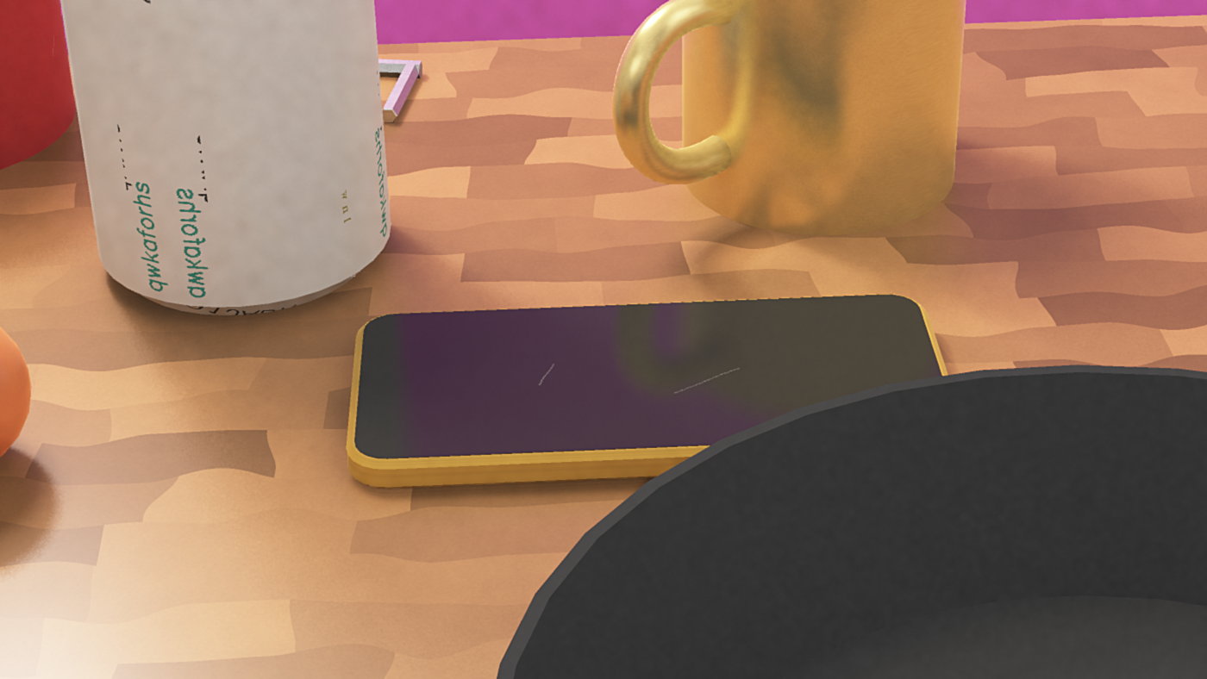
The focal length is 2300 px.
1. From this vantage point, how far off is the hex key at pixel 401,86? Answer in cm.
71.3 centimetres
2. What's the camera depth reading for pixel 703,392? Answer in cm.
55.2 centimetres
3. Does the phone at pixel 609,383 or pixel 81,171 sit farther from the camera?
pixel 81,171
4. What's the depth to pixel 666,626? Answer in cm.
44.8 centimetres
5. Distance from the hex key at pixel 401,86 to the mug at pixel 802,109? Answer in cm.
15.2 centimetres
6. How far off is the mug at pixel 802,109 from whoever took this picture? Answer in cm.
61.7 centimetres
